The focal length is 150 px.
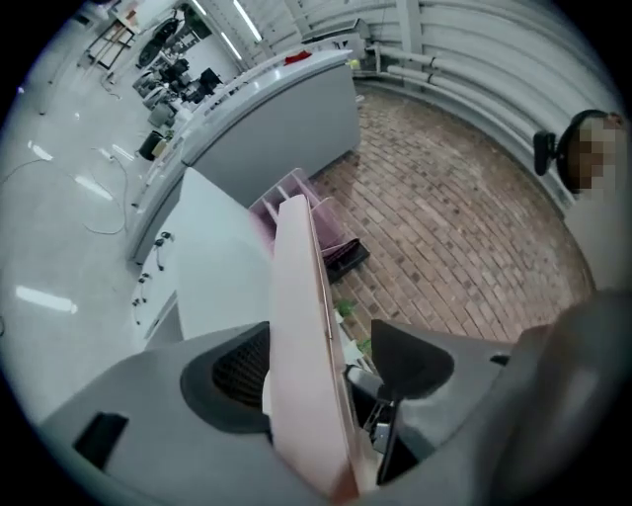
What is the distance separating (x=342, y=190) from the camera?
835mm

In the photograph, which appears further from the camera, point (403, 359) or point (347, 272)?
point (347, 272)

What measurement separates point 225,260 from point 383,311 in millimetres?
626

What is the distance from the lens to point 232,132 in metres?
0.441

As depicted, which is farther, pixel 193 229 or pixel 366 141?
pixel 366 141

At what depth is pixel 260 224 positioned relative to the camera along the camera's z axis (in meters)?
0.601

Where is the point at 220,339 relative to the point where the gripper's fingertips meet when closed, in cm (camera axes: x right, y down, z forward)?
(-4.5, -1.9, -6.4)

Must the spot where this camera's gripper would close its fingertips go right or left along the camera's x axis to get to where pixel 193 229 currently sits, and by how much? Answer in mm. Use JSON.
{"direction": "left", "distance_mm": 242}

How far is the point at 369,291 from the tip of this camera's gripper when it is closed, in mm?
592

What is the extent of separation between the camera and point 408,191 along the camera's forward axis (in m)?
0.705

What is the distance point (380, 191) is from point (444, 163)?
482mm

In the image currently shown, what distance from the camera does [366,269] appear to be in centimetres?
67.2

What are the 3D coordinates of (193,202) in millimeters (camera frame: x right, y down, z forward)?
(-284, -110, 271)

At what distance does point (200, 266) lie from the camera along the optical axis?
20.3cm

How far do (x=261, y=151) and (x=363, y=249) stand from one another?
0.653m

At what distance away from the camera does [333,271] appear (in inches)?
27.97

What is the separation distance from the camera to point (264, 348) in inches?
2.68

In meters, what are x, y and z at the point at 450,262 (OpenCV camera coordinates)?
(0.610, 0.056, 0.551)

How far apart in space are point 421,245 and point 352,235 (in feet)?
1.111

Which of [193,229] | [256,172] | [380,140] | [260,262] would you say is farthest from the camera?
[380,140]

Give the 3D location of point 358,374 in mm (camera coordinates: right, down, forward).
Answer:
(54, 165, 162)

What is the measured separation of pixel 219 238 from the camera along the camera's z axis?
0.295m

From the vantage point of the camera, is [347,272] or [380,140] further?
[380,140]

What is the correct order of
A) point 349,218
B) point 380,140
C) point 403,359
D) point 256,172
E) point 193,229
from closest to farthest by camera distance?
point 403,359 < point 193,229 < point 256,172 < point 349,218 < point 380,140

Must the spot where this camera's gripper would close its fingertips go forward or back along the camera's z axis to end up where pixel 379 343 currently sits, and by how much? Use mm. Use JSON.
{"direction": "back", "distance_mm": 34}

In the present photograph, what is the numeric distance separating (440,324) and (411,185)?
715mm

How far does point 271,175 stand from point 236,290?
64.8cm
